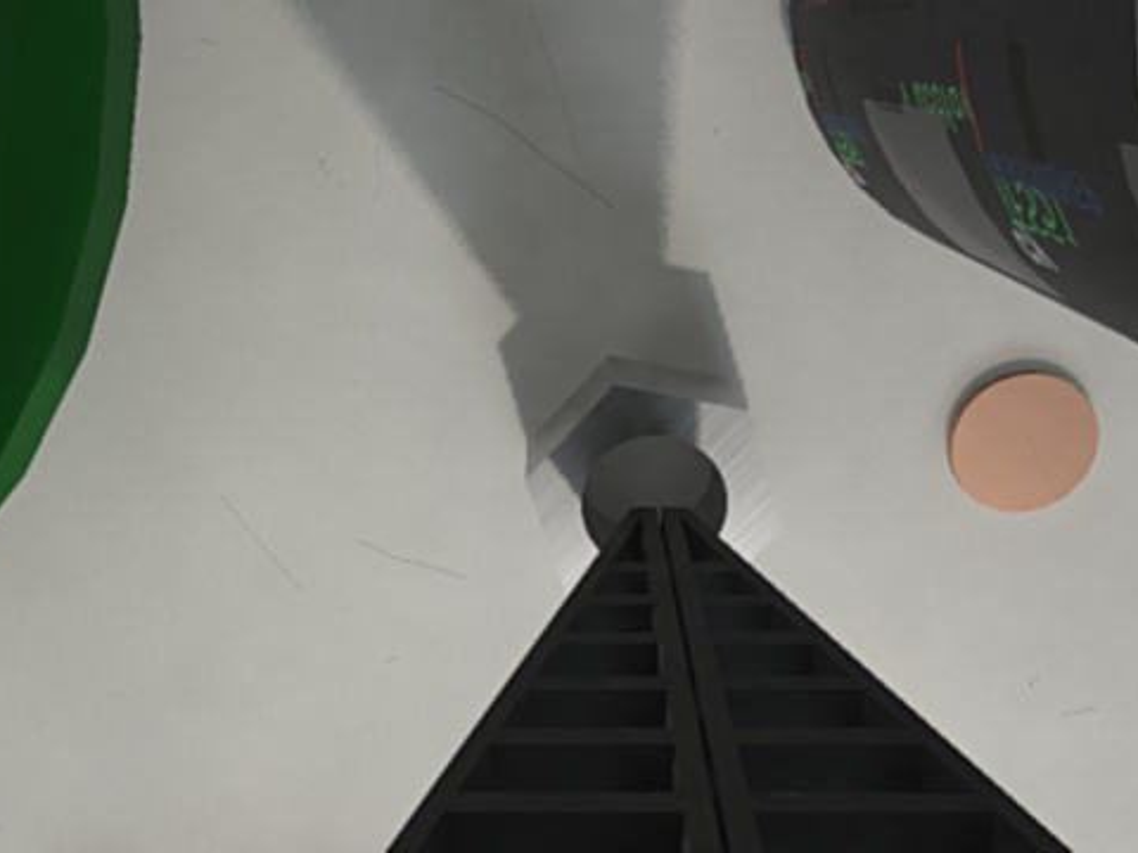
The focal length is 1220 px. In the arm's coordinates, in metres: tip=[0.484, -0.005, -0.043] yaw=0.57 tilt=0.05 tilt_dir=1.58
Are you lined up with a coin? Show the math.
Coin: at (1023, 441)
Where the gripper would land: (650, 493)
Gap right in the image ≈ 0.057 m
Gap up in the image ≈ 0.009 m
Image right, in the arm's axes = (cos(yaw), sin(yaw)) = (cos(0.57), sin(0.57)) = (0.842, 0.540)
Image up, in the arm's axes = (-sin(yaw), cos(yaw)) = (-0.540, 0.842)
Move = gap right · image right + gap up · image up = 0.057 · (0.842, 0.540) + 0.009 · (-0.540, 0.842) = (0.043, 0.038) m
Goal = tip + move = (0.484, -0.005) + (0.043, 0.038) = (0.527, 0.033) m
Distance to move = √(0.043² + 0.038²) = 0.057 m
Lined up (within 0.02 m)? 0.057 ≥ 0.02, so no
